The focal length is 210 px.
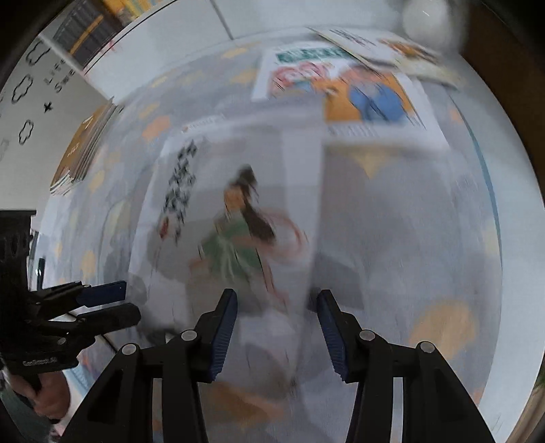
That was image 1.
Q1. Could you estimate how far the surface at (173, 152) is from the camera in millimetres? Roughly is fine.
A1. 189

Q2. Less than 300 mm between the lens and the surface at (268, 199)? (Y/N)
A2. Y

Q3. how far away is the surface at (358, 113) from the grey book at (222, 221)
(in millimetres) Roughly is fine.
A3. 135

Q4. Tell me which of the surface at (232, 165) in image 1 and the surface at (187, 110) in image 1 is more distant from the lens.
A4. surface at (187, 110) in image 1

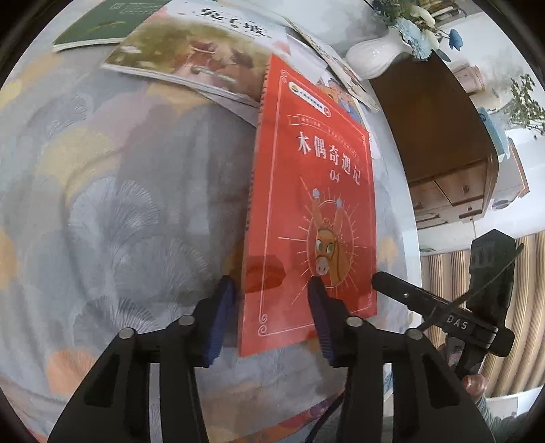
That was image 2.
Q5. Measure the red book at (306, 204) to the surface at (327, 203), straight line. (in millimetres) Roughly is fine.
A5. 26

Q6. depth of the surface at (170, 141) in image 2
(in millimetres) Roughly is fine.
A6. 115

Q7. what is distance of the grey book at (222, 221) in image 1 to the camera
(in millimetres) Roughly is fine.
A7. 147

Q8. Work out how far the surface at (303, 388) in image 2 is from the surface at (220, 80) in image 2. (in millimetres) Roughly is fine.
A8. 250

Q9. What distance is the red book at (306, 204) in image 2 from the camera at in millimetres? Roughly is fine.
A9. 147

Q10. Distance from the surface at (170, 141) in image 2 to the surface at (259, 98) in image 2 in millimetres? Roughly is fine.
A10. 76

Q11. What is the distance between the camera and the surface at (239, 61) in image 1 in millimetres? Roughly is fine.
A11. 224

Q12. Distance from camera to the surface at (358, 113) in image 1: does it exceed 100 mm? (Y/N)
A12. Y

